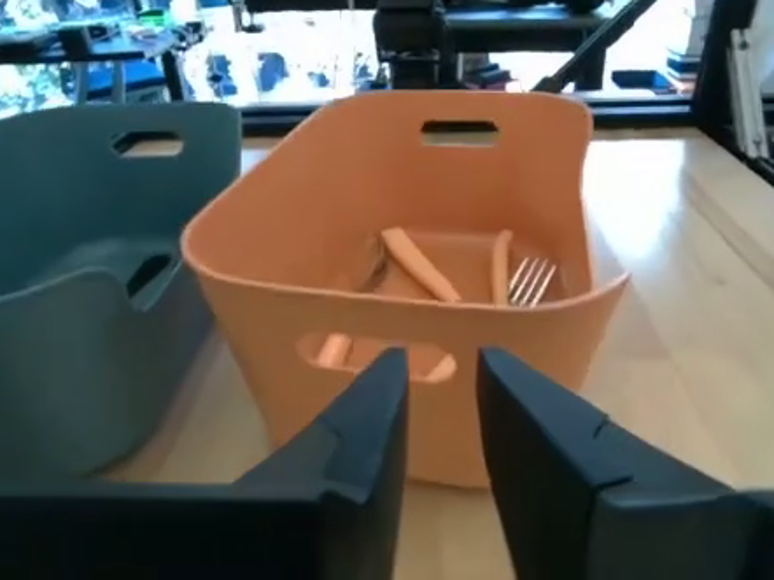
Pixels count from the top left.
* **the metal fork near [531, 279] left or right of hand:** Right.
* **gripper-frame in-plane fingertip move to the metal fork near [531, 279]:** 9 cm right, 9 cm down.
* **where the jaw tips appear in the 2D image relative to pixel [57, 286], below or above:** Below.
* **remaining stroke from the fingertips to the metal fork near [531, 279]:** 29 cm.
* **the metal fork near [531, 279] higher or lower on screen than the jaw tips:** Higher.
